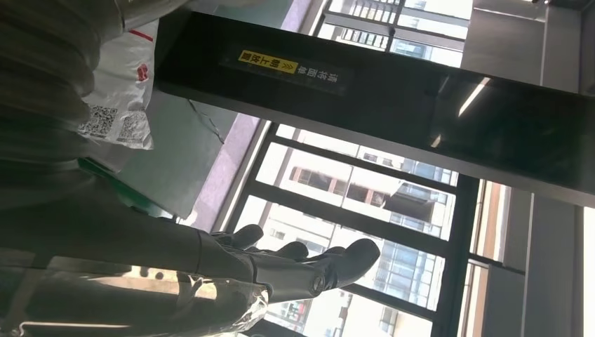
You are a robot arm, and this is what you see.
<question>Please determine whether the spot at (132, 199) is closer to the camera than the spot at (94, 154).</question>
<answer>no</answer>
<question>Would you say the spot at (130, 196) sits under 40 inches away from the camera?</question>
<answer>yes</answer>
<question>How far is the spot at (94, 154) away from the spot at (130, 196)?</question>
<answer>Roughly 6.6 inches in a straight line.</answer>
